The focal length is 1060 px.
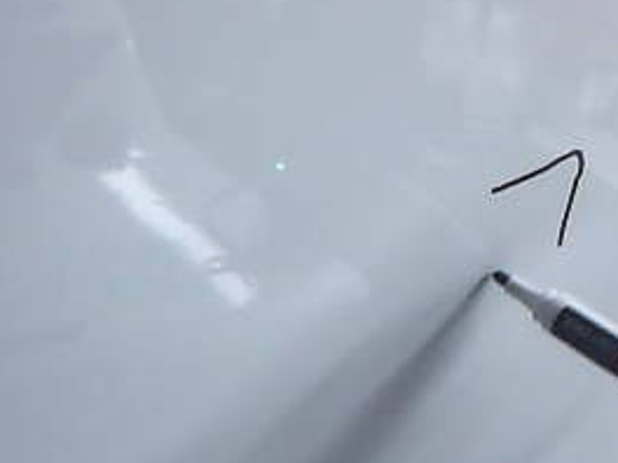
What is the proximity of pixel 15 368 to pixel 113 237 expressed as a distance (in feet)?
0.147

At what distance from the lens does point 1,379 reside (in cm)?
29.4

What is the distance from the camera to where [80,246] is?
0.292m

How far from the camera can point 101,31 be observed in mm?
272

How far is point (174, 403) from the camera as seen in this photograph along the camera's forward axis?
0.331 metres

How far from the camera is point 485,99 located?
35.1 centimetres

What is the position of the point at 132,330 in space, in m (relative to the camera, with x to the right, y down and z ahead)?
(-0.051, 0.029, 0.311)

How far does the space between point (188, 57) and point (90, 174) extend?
4.0 cm

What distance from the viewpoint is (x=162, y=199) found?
0.300 metres

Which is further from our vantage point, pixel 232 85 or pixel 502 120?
pixel 502 120

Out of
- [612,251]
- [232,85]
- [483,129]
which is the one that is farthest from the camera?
[612,251]

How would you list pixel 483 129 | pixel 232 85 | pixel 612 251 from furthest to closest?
1. pixel 612 251
2. pixel 483 129
3. pixel 232 85

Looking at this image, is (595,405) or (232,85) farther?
(595,405)

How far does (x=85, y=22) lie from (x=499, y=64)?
141 mm

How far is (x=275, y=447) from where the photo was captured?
0.362m

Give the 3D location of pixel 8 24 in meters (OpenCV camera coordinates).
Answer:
(-0.069, -0.048, 0.259)

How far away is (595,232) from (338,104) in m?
0.141

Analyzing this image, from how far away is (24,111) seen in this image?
269 millimetres

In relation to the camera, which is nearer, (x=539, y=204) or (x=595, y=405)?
(x=539, y=204)

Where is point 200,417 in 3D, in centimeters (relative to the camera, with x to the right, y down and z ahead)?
(-3.5, 5.9, 33.8)

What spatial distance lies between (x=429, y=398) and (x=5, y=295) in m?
0.173

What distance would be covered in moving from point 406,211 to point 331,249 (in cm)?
3.0

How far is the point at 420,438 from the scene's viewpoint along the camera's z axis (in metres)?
0.403
